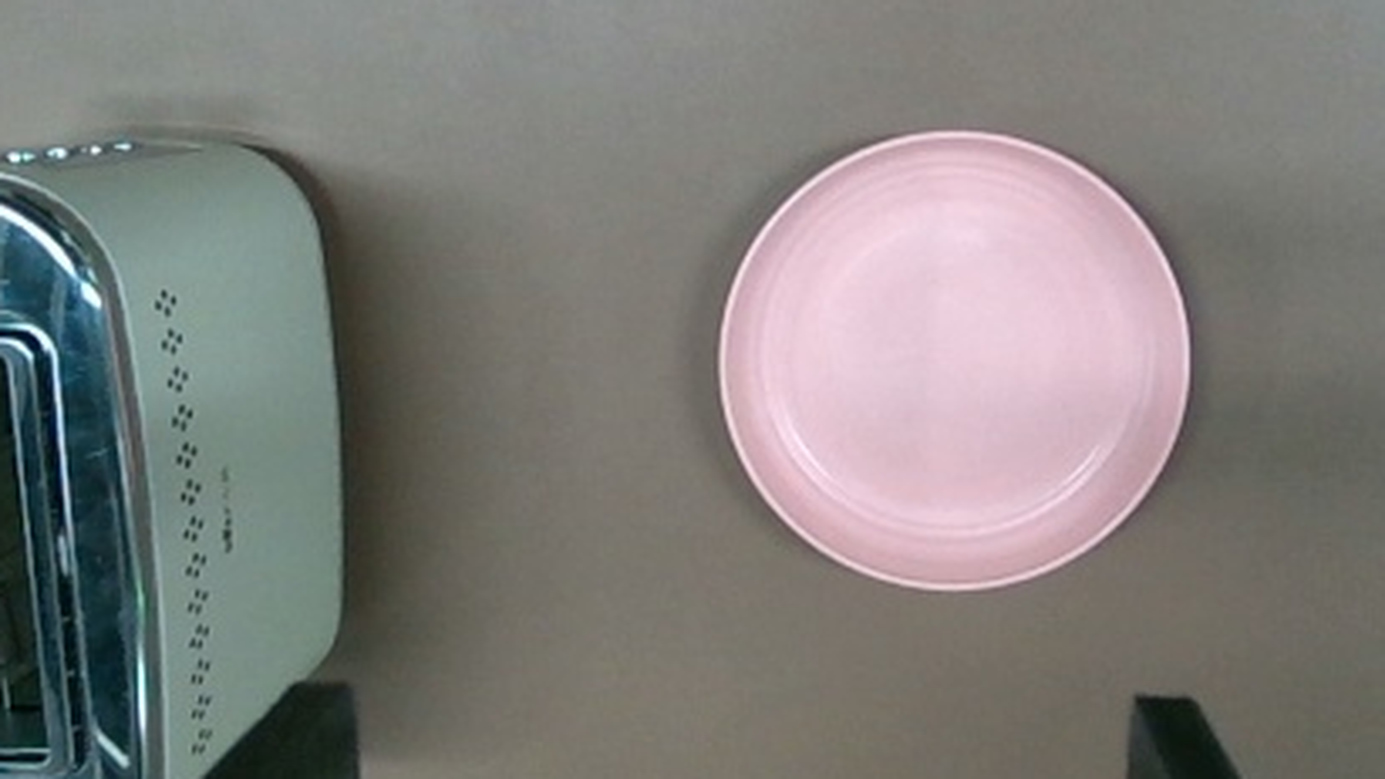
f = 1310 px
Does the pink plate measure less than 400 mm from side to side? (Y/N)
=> Y.
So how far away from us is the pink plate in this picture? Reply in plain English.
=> In this image, the depth of the pink plate is roughly 574 mm.
